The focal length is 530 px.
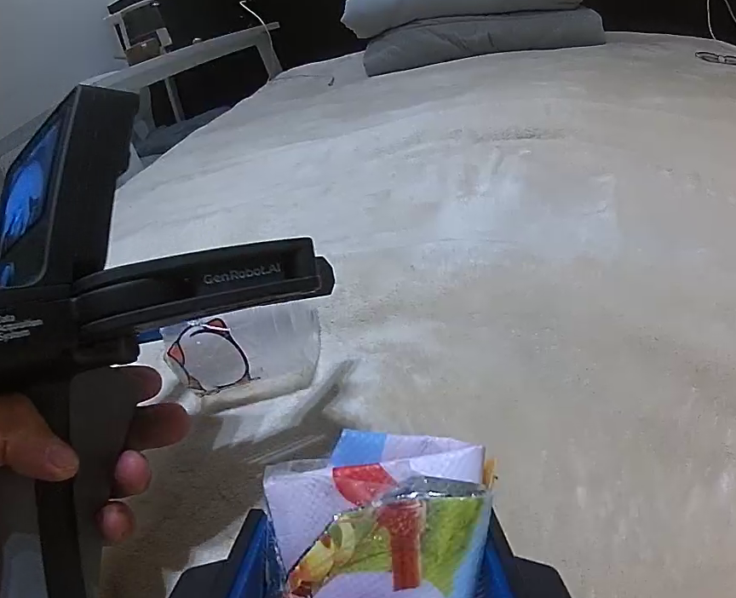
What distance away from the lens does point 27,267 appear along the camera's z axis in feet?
0.496

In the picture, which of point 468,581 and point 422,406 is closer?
point 468,581

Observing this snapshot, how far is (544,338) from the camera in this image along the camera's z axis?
259mm

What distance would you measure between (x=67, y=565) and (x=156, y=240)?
446 millimetres

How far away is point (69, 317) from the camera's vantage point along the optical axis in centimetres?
14.3

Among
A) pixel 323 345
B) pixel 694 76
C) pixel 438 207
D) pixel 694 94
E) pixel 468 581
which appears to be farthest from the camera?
pixel 694 76

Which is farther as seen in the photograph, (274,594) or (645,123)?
(645,123)

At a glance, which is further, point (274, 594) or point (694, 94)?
point (694, 94)

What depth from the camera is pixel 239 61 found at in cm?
183.3

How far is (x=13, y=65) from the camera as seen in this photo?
139.6 centimetres

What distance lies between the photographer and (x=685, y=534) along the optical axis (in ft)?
0.520

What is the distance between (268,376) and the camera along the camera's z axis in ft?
0.890

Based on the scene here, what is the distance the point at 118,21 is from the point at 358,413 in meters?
1.766

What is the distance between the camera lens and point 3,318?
0.408 ft

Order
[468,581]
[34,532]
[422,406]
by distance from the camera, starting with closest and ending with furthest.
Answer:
[468,581]
[34,532]
[422,406]

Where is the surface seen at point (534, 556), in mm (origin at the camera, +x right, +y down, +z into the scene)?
(62, 92, 167)

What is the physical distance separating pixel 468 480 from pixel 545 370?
0.158 m

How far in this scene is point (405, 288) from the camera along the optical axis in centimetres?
31.8

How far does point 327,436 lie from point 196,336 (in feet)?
0.275

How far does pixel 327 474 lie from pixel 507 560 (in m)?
0.040

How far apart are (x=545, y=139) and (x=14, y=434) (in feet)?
1.624

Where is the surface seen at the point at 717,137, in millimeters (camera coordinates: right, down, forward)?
(386, -201, 474)

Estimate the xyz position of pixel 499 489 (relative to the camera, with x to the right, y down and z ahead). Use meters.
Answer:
(0.053, 0.074, 0.193)
